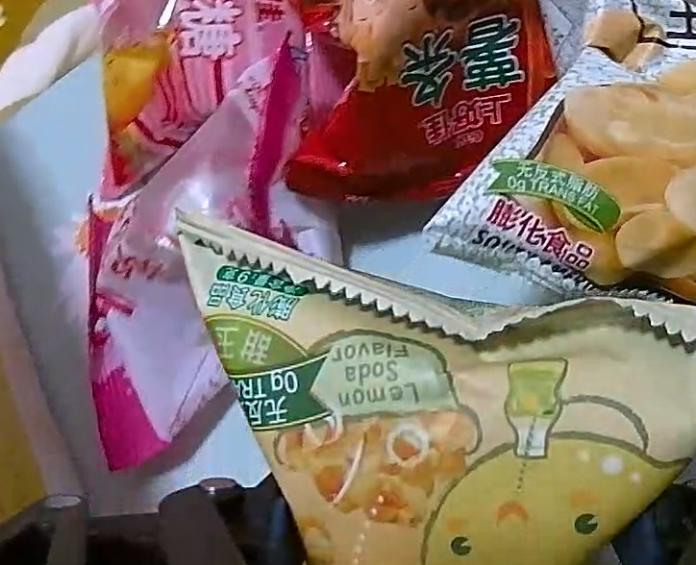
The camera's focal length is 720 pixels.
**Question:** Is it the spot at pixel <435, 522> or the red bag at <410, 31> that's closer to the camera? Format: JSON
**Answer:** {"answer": "spot at pixel <435, 522>"}

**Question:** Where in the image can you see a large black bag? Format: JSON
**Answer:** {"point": null}

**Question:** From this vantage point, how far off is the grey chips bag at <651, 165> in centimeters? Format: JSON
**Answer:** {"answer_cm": 14.1}

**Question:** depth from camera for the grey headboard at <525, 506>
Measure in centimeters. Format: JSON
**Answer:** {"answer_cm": null}

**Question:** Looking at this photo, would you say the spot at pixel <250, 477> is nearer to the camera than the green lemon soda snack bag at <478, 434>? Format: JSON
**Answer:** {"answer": false}

